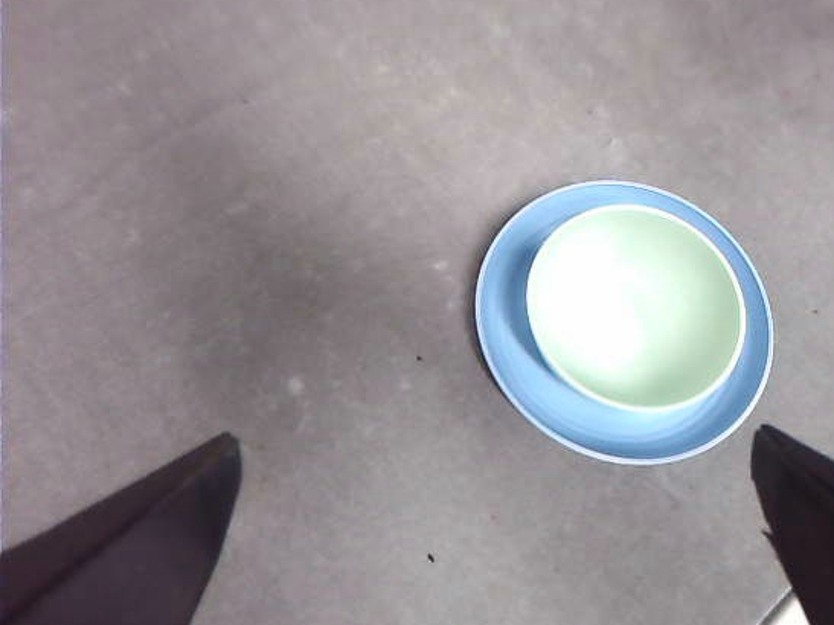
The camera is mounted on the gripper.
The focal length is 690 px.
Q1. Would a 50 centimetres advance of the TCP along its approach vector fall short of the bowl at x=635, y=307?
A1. No

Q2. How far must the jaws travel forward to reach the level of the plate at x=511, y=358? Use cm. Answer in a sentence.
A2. Counting only the direction the gripper points, the plate at x=511, y=358 is ahead of the jaw tips by 30.5 centimetres.

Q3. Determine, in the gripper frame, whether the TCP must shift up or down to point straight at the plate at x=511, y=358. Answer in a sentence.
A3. In the gripper's frame, pointing straight at the plate at x=511, y=358 requires the gripper to move down.

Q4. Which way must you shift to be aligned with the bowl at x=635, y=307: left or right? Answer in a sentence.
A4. The bowl at x=635, y=307 is positioned to the gripper's right.

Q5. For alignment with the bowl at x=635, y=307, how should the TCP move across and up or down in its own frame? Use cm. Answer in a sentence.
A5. The alignment correction needed for the bowl at x=635, y=307 in the end effector's frame is 9.4 centimetres to the right and 11.5 centimetres down.

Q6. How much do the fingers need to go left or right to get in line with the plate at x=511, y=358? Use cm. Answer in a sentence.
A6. Taken left-right from the claw, the plate at x=511, y=358 is located 0.7 centimetres to the right.

